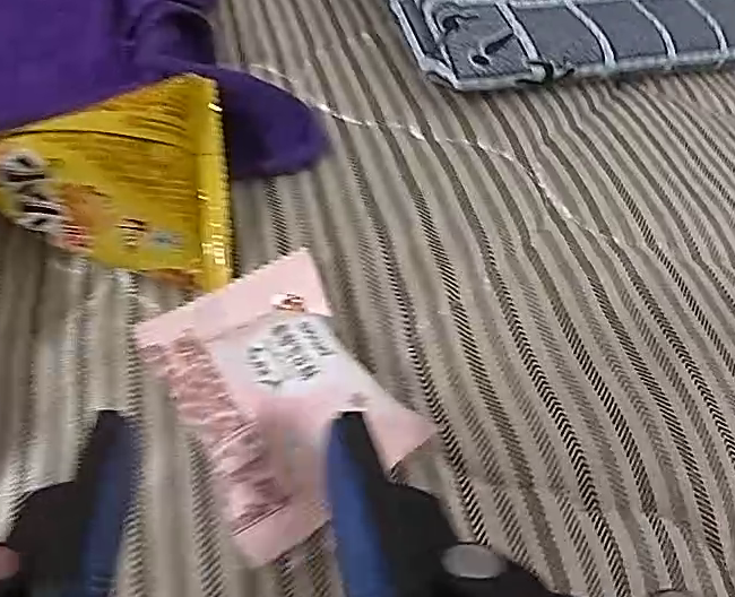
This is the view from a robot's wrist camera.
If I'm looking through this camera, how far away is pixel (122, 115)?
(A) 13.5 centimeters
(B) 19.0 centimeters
B
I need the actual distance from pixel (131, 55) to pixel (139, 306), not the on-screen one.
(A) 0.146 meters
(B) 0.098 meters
B
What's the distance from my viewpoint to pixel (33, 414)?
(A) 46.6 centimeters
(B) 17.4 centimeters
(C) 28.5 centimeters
B
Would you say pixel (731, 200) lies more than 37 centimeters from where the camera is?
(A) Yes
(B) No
B
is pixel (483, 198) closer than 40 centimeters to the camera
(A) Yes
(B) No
A
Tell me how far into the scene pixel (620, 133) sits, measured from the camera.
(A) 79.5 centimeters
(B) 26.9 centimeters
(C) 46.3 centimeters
B
